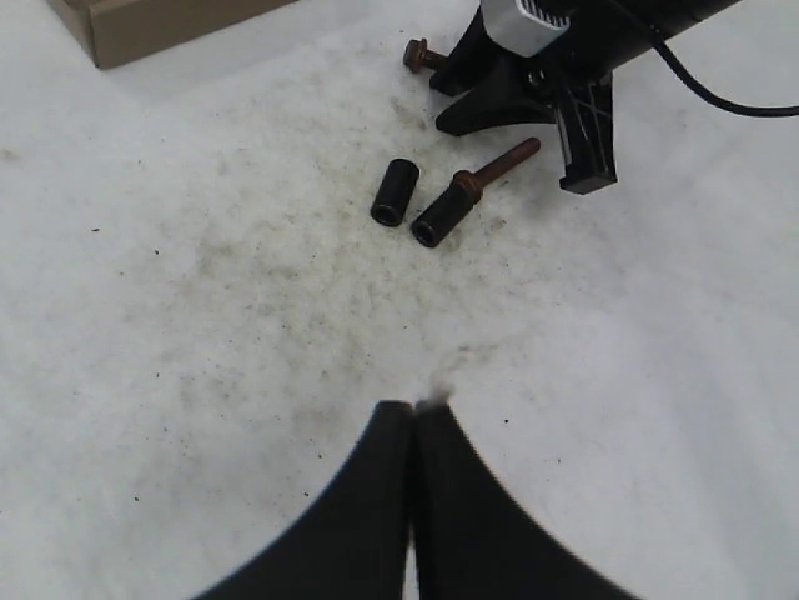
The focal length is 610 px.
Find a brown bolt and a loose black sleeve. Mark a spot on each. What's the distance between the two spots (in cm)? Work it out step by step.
Brown bolt: pixel (507, 159), depth: about 36.1 cm
Loose black sleeve: pixel (391, 194), depth: about 31.9 cm
Offset across the image: about 7.2 cm
Depth offset = 36.1 - 31.9 = 4.2 cm
Straight-line distance = sqrt(offset across the image^2 + depth offset^2) = sqrt(7.2^2 + 4.2^2) = 8.3 cm
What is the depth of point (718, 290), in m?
0.375
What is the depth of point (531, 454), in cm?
29.9
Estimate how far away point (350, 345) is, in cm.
29.5
